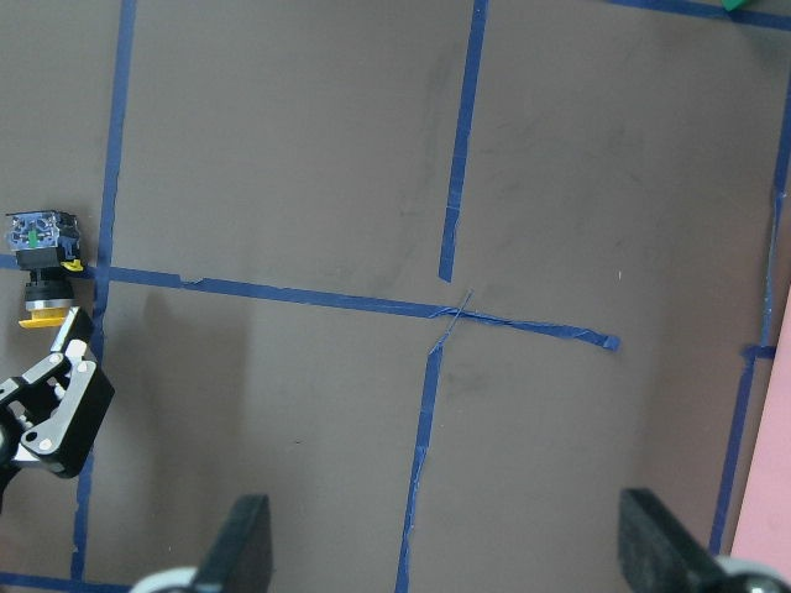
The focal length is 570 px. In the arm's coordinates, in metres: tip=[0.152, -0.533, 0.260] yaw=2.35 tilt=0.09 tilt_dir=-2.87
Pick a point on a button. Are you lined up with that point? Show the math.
Button: at (40, 266)
Where the gripper would land: (402, 369)
Gap right in the picture ≈ -0.236 m
Gap up in the picture ≈ 0.080 m
Picture right, in the arm's axes = (cos(yaw), sin(yaw)) = (cos(2.35), sin(2.35)) = (-0.703, 0.711)
Picture up, in the arm's axes = (-sin(yaw), cos(yaw)) = (-0.711, -0.703)
Move = gap right · picture right + gap up · picture up = -0.236 · (-0.703, 0.711) + 0.080 · (-0.711, -0.703) = (0.109, -0.224) m
Target = tip + move = (0.152, -0.533) + (0.109, -0.224) = (0.261, -0.757) m
Length of the move = √(0.109² + (-0.224)²) = 0.249 m
Lined up (within 0.02 m)? 0.249 ≥ 0.02, so no
